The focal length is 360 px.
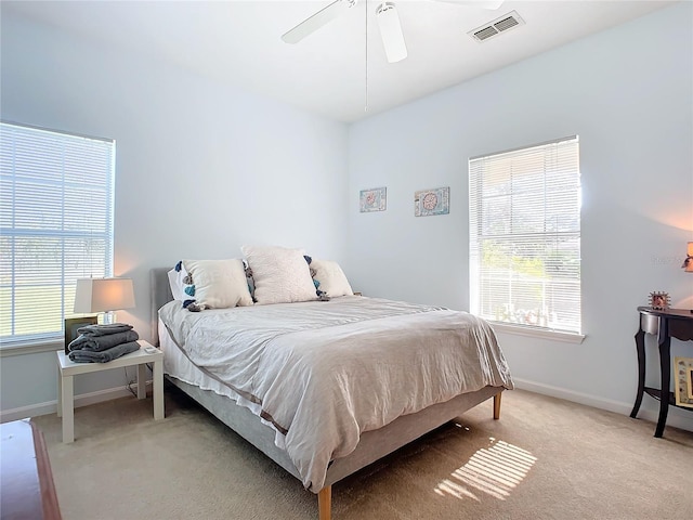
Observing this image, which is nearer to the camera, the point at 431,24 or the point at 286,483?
the point at 286,483

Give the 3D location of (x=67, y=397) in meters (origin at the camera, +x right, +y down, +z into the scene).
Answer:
(-1.64, 0.80, 2.12)

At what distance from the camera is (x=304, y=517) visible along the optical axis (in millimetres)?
1523

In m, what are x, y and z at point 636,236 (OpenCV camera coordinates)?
(2.06, -0.17, 2.57)

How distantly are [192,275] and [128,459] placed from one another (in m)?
1.31

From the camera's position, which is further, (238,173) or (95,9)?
(238,173)

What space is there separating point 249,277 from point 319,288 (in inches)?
25.7

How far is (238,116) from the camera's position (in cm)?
362

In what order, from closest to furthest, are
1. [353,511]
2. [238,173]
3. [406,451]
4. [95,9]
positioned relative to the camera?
[353,511]
[406,451]
[95,9]
[238,173]

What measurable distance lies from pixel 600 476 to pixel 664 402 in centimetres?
78

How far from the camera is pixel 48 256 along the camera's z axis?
2.62 metres

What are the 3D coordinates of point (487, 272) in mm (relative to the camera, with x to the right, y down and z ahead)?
(1324, 117, 3379)

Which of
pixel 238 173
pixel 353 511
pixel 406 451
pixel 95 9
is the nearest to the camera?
pixel 353 511

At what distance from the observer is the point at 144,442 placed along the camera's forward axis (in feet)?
7.03

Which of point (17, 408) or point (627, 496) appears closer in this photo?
point (627, 496)

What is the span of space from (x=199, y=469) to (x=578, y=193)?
10.5ft

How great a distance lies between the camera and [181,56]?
3020 mm

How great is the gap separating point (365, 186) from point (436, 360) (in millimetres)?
2906

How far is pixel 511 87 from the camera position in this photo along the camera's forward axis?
3184mm

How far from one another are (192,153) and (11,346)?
1.97m

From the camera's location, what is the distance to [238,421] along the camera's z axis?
191 cm

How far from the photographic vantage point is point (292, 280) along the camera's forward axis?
3129 millimetres

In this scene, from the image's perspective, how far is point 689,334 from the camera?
2121 millimetres
